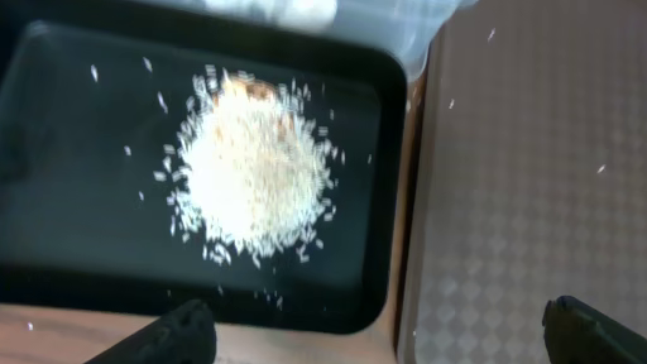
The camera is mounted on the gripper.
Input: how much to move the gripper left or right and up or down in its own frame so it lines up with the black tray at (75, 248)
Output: Left: 18.6 cm; down: 7.8 cm
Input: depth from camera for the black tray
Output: 25.0 cm
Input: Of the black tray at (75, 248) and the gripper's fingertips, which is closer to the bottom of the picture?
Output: The gripper's fingertips
